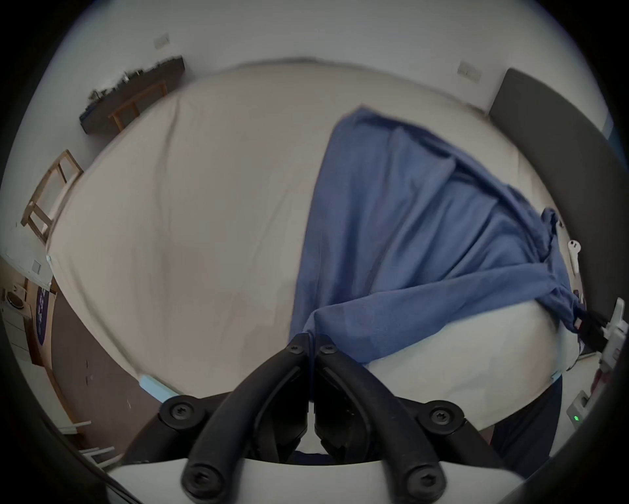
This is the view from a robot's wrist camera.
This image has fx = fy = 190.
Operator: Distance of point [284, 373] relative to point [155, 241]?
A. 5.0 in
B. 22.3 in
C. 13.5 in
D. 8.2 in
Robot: D
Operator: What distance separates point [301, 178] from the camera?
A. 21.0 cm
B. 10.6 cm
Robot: A
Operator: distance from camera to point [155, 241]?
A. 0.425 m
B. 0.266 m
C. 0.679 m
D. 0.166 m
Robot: D
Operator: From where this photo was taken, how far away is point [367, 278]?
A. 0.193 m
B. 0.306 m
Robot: A
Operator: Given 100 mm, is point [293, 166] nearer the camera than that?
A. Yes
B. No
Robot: B
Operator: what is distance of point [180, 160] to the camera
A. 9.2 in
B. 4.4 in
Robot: A
